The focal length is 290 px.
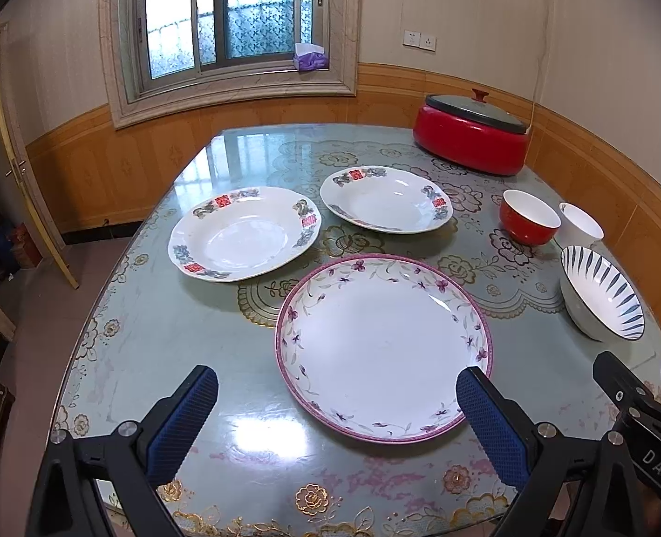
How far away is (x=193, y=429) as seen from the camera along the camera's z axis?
78mm

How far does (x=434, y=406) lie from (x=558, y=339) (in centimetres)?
20.8

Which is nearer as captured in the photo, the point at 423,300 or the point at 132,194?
the point at 423,300

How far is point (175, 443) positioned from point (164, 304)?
281 millimetres

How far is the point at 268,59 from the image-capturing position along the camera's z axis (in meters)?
1.189

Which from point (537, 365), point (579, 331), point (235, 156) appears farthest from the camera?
point (235, 156)

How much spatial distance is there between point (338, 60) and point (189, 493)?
61.25 inches

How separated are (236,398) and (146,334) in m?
0.140

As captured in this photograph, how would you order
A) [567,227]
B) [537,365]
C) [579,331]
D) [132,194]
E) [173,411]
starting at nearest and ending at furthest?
[173,411] → [537,365] → [579,331] → [567,227] → [132,194]

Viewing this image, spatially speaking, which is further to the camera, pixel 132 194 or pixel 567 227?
pixel 132 194

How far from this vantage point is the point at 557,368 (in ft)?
0.789

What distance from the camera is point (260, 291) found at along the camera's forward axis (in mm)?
323

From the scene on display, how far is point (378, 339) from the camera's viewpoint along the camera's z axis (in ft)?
0.885

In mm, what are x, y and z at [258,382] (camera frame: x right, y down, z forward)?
(-66, 103, 242)

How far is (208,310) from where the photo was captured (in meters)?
0.299

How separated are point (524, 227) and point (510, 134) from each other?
0.334 meters

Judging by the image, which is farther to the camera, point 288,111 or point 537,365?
point 288,111

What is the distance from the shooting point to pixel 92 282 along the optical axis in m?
1.415

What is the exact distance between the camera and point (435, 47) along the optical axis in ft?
3.491

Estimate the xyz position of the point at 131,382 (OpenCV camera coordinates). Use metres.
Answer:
(-0.208, 0.114, 0.227)

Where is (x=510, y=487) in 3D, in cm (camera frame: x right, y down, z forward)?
(15.9, 19.1, 15.8)

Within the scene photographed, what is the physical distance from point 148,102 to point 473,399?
5.958 feet

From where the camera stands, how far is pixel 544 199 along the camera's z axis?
554 mm
